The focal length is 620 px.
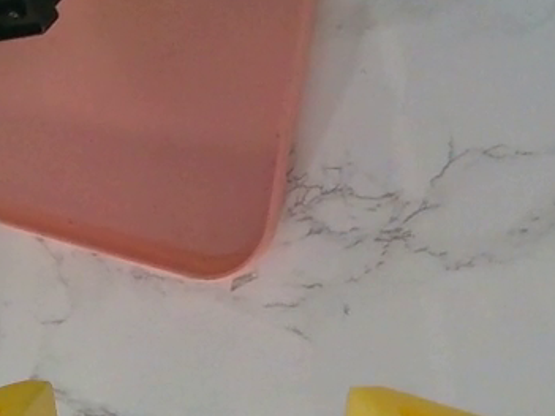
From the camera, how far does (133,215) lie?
0.306m

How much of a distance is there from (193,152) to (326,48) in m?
0.077

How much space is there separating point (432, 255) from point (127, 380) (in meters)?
0.163

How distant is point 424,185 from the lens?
0.823ft

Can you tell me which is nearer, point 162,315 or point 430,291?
point 430,291

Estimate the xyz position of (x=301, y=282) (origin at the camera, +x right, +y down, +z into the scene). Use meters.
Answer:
(0.009, 0.032, 0.272)

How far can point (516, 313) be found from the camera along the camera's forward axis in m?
0.238

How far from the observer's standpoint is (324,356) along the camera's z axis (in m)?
0.267

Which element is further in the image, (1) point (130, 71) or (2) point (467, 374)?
(1) point (130, 71)

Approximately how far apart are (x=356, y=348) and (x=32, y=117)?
214mm

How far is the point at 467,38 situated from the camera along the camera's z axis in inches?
9.60

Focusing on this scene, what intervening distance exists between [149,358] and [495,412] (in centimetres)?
15.5

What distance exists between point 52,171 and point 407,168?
0.622 feet

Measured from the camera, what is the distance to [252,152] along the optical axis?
10.95 inches

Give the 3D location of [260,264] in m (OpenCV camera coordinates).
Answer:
(-0.008, 0.025, 0.280)

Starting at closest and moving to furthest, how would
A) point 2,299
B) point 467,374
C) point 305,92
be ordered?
point 467,374 → point 305,92 → point 2,299

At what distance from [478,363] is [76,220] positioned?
20.3 cm

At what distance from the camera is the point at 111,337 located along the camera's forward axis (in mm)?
315

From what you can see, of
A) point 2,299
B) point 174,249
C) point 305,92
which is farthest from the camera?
point 2,299

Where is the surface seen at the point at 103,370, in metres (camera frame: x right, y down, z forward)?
(-0.090, 0.084, 0.317)

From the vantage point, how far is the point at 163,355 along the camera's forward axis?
0.301 meters

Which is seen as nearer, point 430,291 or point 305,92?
point 430,291

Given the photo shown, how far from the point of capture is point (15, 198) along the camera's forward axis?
34.1cm
